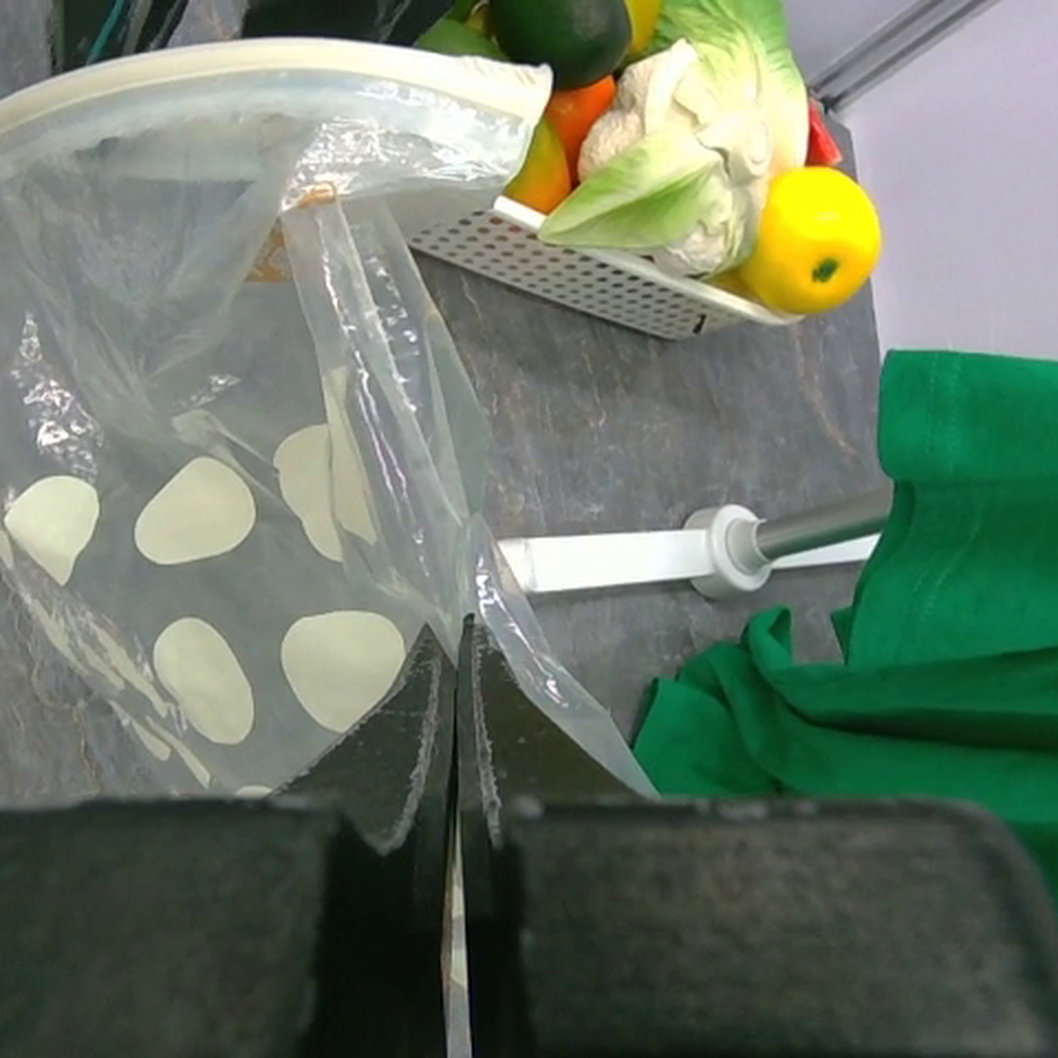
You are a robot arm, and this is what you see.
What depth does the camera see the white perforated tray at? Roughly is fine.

49 cm

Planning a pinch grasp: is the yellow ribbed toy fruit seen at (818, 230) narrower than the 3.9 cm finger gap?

No

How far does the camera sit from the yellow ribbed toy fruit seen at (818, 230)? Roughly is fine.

46 cm

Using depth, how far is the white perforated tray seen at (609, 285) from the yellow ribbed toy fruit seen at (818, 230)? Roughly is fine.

11 cm

